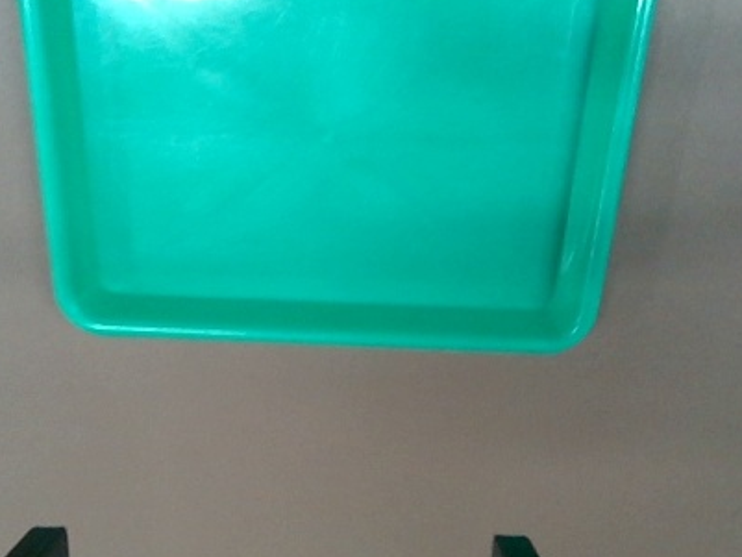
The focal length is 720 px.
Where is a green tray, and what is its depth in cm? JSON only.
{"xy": [333, 117], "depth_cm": 42.3}
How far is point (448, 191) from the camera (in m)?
0.438
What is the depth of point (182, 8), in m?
0.402
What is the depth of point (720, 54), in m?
0.405
